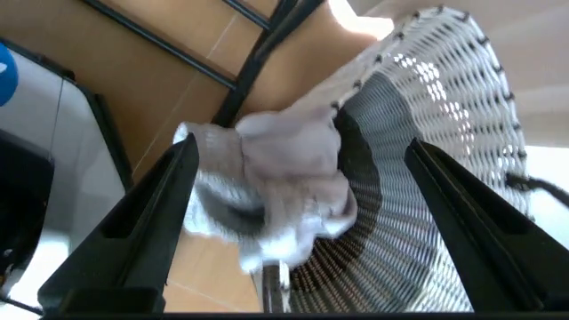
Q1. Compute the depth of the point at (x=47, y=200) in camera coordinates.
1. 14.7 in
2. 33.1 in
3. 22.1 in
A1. 1.

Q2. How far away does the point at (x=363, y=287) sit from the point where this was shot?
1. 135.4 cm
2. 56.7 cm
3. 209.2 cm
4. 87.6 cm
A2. 2.

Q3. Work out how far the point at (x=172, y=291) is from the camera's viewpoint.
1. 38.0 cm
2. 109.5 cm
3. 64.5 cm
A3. 3.

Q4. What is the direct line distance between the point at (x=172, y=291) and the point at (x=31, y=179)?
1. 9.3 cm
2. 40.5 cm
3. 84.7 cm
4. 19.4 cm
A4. 2.

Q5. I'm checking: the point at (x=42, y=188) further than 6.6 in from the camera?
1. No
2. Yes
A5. 2.

